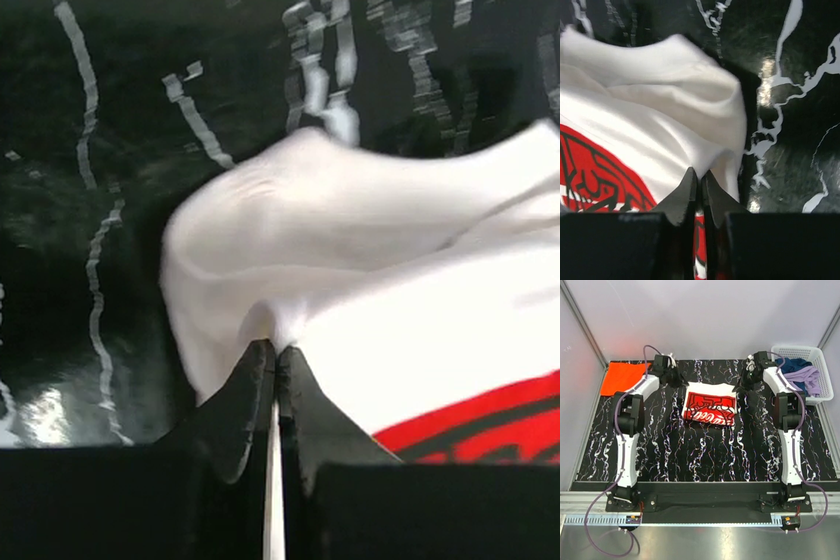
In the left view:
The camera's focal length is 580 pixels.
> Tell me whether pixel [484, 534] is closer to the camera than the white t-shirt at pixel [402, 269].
Yes.
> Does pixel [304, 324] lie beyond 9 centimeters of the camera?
Yes.
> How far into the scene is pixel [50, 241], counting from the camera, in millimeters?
148 millimeters.
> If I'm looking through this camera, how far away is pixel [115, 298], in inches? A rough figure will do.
6 inches.
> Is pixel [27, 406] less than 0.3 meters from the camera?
Yes.
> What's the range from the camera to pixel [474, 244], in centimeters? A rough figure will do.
24 centimeters.
